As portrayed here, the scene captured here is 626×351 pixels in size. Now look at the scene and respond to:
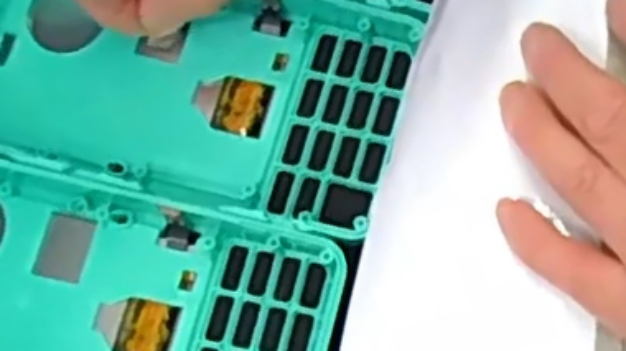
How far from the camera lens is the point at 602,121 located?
28.5 cm

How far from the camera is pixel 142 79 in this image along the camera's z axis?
1.110 feet

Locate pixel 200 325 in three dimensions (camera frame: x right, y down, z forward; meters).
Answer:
(-0.034, 0.045, 0.314)

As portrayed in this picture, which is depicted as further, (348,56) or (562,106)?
(348,56)

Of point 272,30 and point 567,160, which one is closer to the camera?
point 567,160

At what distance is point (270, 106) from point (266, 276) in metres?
0.054

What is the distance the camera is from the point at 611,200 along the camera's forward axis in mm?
281

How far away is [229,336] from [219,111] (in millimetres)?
72

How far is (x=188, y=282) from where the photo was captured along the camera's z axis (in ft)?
1.037

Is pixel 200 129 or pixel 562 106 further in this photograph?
pixel 200 129

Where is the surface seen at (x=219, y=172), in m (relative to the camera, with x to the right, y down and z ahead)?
(-0.029, -0.001, 0.326)

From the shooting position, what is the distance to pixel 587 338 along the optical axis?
0.956ft

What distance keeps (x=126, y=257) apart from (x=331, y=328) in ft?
0.235

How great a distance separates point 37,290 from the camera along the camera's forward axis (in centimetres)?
32.6

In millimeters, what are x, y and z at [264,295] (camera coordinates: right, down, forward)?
(-15, 37, 314)

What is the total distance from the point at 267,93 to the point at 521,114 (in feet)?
0.269

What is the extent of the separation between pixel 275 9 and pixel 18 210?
10.3 cm

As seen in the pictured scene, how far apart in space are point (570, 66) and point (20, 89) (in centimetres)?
17.7

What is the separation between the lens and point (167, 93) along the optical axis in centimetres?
33.6

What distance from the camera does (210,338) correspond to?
0.313 metres

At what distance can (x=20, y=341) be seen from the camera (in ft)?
1.054
